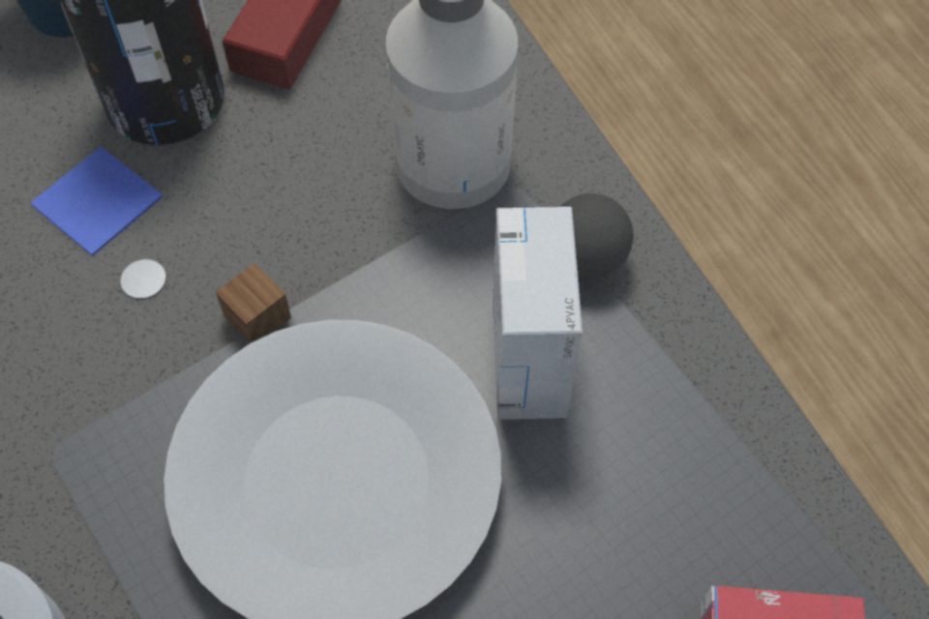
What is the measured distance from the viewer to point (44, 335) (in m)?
0.606

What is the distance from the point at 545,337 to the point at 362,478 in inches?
4.66

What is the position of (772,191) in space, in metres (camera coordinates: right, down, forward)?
(0.422, -0.162, 1.665)

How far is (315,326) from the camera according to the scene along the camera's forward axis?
58.5 centimetres

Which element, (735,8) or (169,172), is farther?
(735,8)

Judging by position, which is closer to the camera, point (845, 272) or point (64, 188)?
point (64, 188)

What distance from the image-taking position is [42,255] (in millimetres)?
629

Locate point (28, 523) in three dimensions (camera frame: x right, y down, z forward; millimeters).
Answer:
(-200, 98, 558)

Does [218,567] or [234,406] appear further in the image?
[234,406]

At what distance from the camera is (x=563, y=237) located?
20.82 inches

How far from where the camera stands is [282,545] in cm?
54.8

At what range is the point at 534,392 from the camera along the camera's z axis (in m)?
0.556

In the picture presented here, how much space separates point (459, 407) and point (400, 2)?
0.272 meters

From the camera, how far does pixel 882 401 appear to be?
1.510 m

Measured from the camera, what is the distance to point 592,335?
605 millimetres

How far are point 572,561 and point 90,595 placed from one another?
21.6cm

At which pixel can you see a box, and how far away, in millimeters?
(535,311), 511 millimeters

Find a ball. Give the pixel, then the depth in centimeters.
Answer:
(599, 234), 58.7 centimeters

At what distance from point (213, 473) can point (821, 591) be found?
0.916 ft
